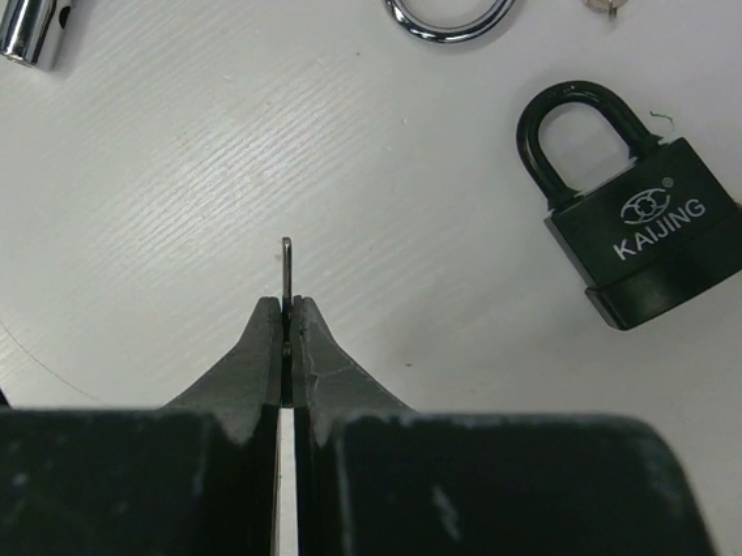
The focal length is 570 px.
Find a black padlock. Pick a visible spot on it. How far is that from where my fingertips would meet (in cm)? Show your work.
Where the fingertips would meet: at (289, 308), depth ≈ 15.0 cm
Black padlock: at (657, 235), depth ≈ 19.1 cm
Forward = object depth − fingertip depth = 19.1 − 15.0 = 4.1 cm
Right of the fingertips ≈ 12.5 cm
Down from the fingertips ≈ -2.0 cm
Total distance = √(forward² + right² + down²) = √(4.1² + 12.5² + (-2.0)²) = 13.3 cm
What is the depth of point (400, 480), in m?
0.032
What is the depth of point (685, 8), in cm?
21.2
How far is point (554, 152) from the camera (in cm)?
22.1
